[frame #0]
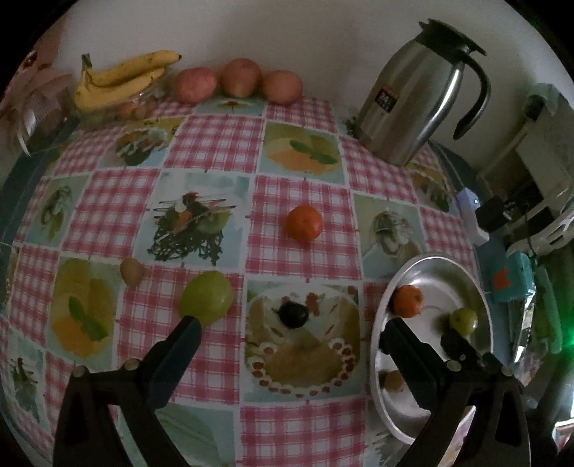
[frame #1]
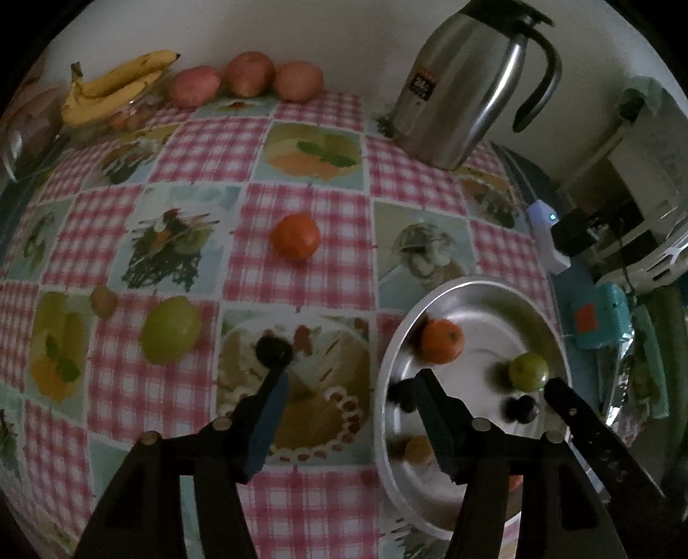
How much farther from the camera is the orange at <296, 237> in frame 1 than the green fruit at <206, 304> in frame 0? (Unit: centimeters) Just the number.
3.1
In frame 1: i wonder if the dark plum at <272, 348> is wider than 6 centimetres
no
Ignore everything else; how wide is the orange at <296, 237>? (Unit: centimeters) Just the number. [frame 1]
3.9
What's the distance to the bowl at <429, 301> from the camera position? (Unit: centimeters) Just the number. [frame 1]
18.9
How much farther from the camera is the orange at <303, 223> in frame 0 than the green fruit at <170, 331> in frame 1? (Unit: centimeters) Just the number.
6.7
